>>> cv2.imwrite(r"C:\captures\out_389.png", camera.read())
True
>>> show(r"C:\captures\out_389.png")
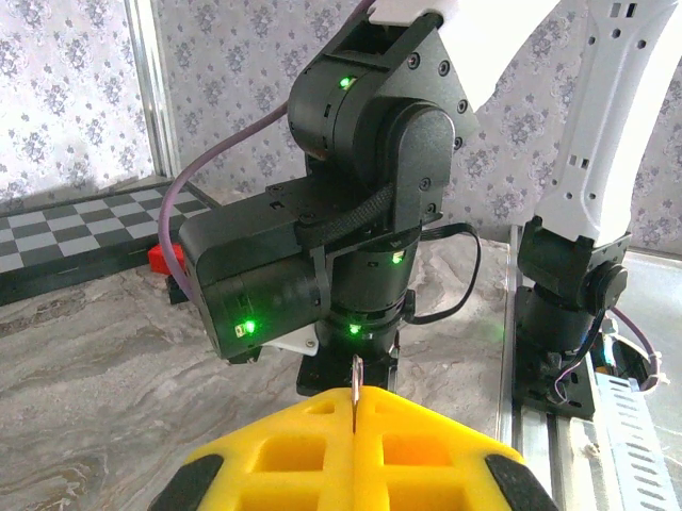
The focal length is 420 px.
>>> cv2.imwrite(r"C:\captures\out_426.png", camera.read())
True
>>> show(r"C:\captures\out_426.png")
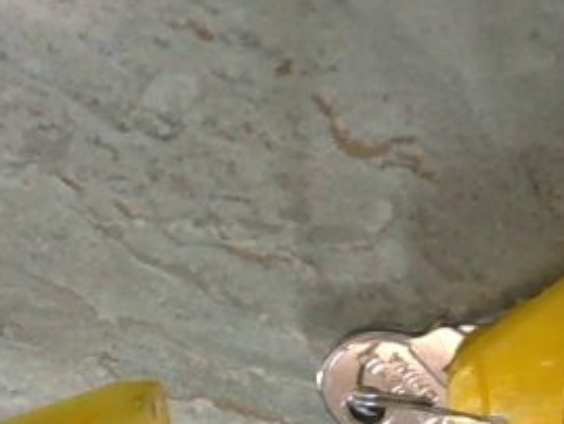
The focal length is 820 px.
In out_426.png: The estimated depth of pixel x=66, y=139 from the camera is 9.6 centimeters.
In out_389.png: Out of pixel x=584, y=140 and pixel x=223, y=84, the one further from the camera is pixel x=223, y=84.
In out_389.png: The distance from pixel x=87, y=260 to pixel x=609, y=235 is 56.0 centimeters.
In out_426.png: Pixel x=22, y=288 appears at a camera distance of 11.1 centimeters.
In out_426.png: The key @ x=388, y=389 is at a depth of 11.0 centimeters.
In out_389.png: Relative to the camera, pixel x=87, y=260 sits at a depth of 50.5 centimeters.
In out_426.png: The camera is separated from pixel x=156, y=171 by 9.7 centimeters.
